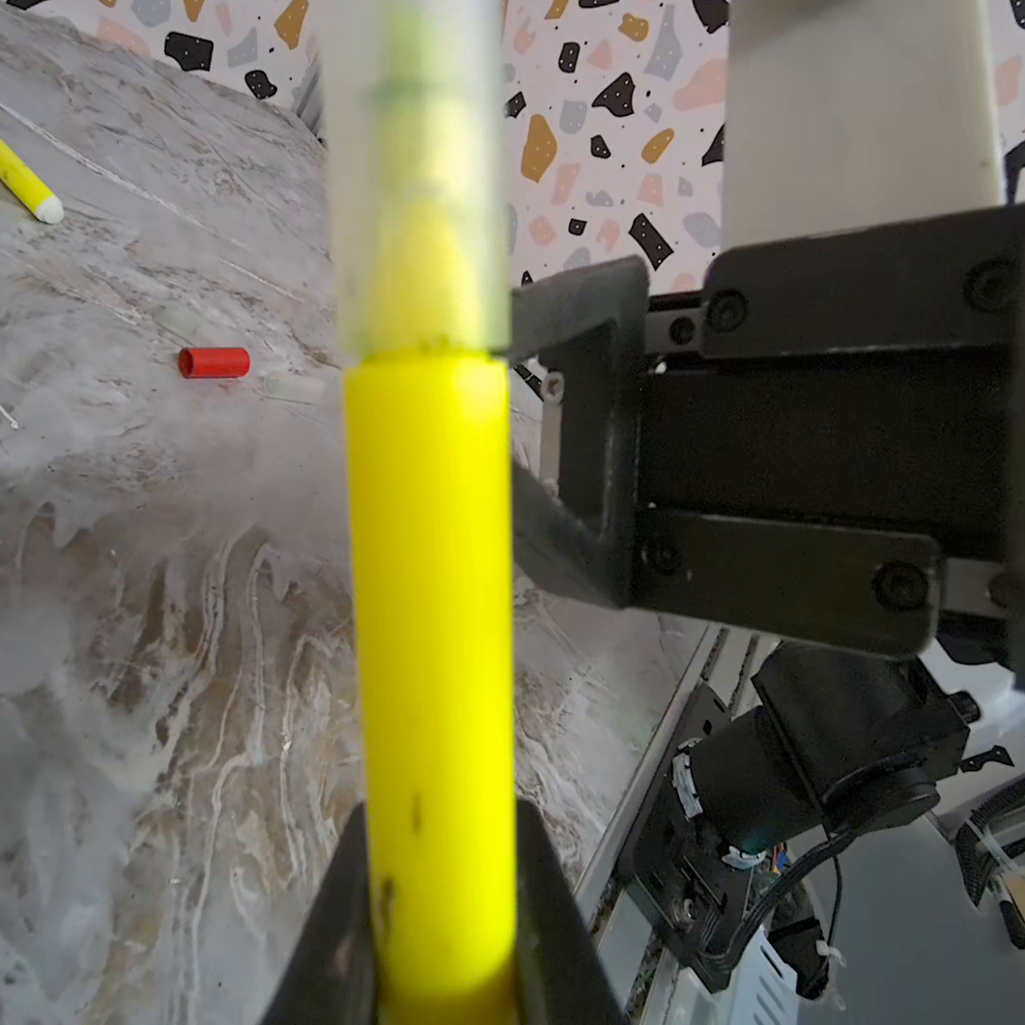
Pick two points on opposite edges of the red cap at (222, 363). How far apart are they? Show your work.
Real size: about 3.9 cm
Edge pixels: (179, 363), (250, 363)
Size in pixels = 250 - 179 = 71 px
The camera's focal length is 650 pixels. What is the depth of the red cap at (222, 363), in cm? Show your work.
Distance = focal length * real size / size in pixels = 650 * 3.9 / 71 = 35.7 cm
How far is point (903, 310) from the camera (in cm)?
10.7
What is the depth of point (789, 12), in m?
0.123
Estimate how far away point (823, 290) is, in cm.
11.5
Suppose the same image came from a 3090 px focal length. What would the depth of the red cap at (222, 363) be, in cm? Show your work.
Distance = focal length * real size / size in pixels = 3090 * 3.9 / 71 = 169.7 cm
